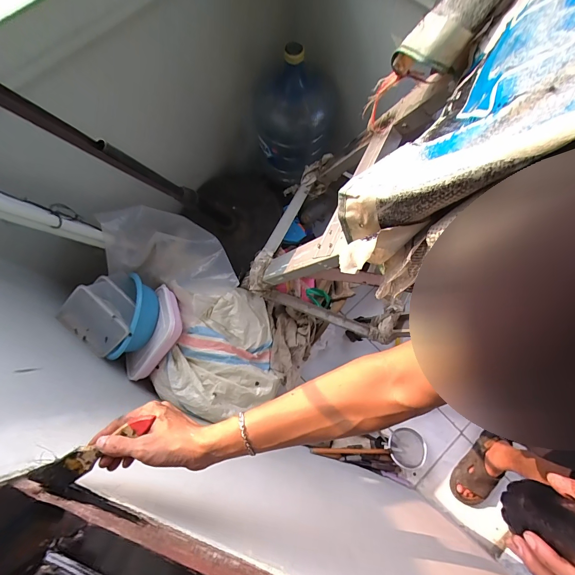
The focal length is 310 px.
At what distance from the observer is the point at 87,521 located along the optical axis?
34.4cm

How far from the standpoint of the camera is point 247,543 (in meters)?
0.392

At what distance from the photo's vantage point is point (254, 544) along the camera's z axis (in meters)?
0.398

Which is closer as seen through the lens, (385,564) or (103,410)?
(385,564)

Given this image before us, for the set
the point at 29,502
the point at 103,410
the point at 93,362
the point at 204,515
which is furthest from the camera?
the point at 93,362

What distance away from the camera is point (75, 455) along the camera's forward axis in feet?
1.229

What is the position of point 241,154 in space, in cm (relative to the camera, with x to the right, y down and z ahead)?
(-16.9, -48.8, 115.3)

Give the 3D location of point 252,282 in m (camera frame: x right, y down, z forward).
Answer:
(-0.100, -0.015, 0.901)

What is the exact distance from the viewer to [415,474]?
3.582 feet

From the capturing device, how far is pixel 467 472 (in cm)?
105.6

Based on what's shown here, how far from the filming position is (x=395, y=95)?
1.795 feet

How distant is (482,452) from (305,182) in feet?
3.564

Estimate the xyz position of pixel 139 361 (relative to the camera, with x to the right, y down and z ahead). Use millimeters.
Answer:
(-412, 207, 880)

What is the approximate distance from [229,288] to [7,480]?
2.160 ft

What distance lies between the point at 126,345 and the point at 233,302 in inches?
12.02

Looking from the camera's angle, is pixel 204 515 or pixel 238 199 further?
pixel 238 199

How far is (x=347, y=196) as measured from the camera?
36.8 cm

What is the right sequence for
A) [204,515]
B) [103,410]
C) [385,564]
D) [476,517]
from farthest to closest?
[476,517]
[103,410]
[385,564]
[204,515]

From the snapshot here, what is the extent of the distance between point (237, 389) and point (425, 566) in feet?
1.835

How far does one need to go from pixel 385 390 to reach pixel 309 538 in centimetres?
29.0

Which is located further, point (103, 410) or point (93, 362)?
point (93, 362)

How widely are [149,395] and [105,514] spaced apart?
568 millimetres

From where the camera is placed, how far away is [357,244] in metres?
0.380
